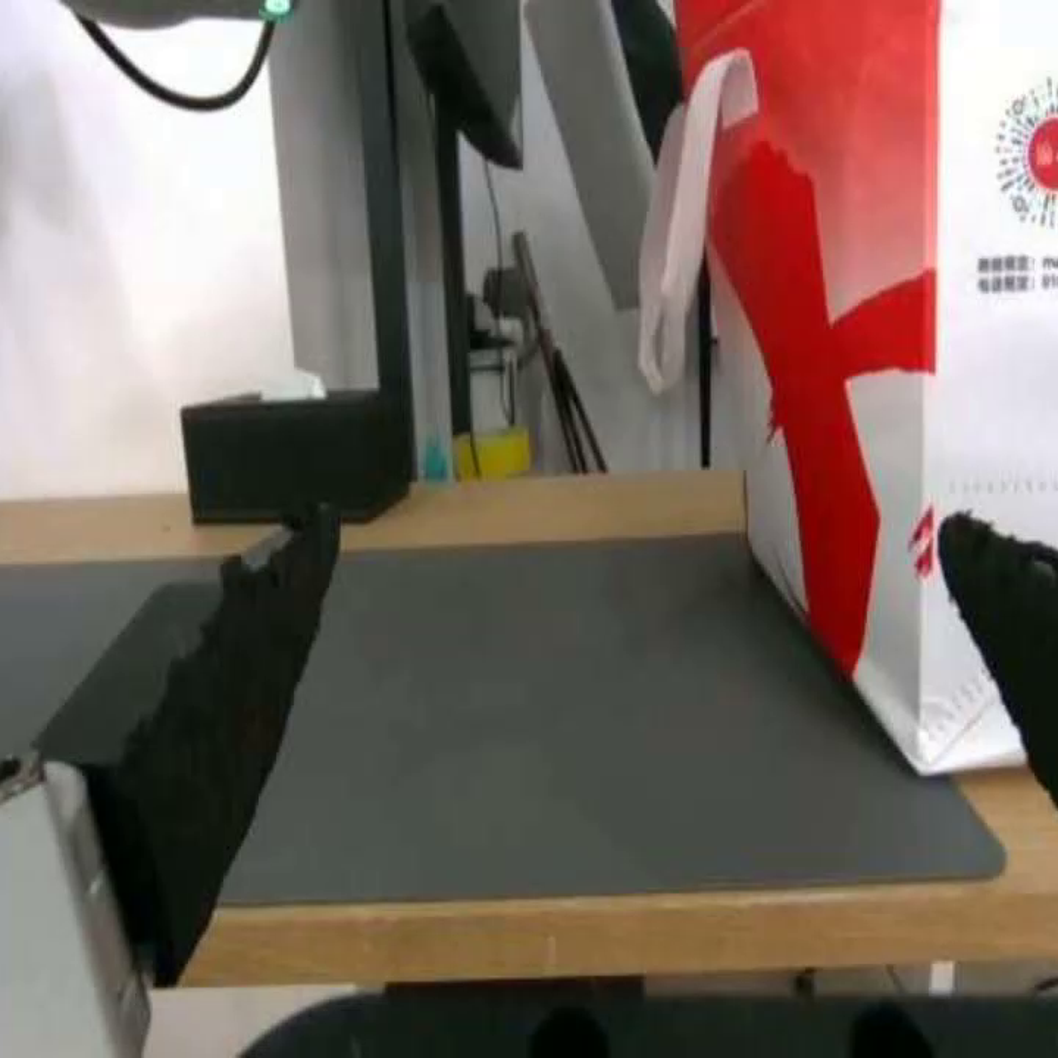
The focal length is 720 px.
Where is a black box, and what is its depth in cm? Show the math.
Pixel: (265, 460)
Opposite edges: (187, 463), (411, 455)
Size in pixels = √((411 - 187)² + (463 - 455)²) = 224 px
True size ≈ 22.6 cm
Distance = focal length · true size / size in pixels = 720 · 22.6 / 224 = 72.6 cm
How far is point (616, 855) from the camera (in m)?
0.277
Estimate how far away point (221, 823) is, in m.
0.085
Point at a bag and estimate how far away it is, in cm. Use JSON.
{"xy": [936, 188], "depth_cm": 27.9}
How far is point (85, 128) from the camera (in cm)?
83.9
